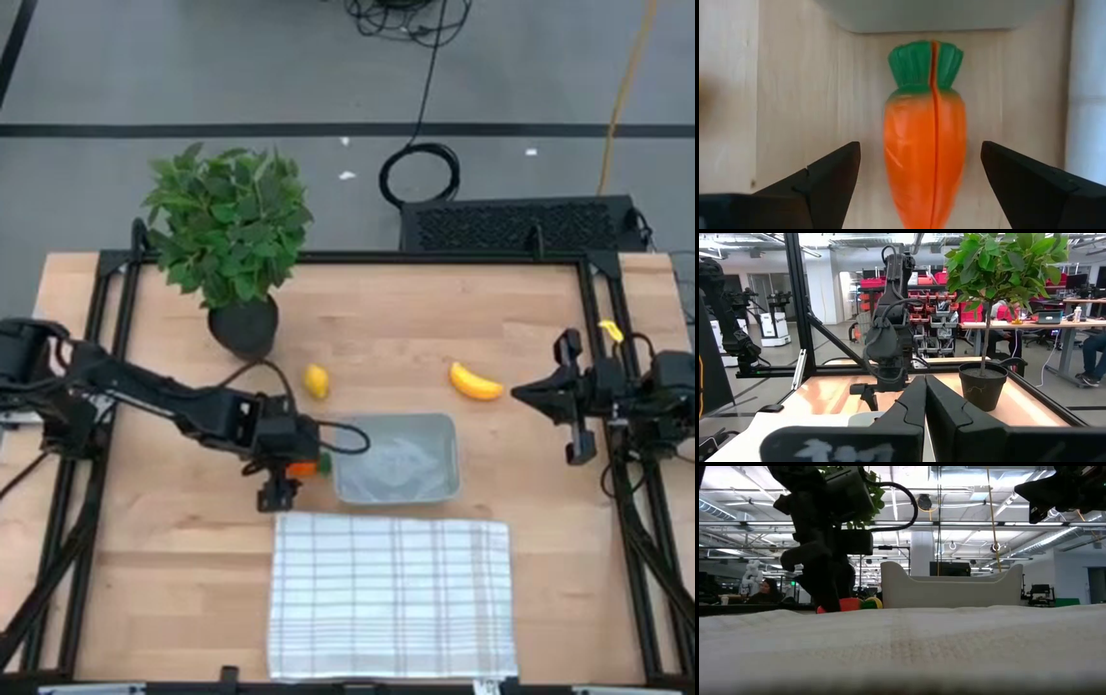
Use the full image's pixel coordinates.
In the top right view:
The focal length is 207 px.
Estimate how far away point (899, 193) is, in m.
0.091
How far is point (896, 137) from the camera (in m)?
0.087
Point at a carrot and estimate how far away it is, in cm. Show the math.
Location: (925, 158)
Endpoints: (884, 134), (966, 134)
Span in pixels = 966 − 884 = 82 px
True span ≈ 3.6 cm
Depth = focal length × true span ÷ span in pixels = 207 × 3.6 ÷ 82 = 9.1 cm
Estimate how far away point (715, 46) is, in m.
0.117
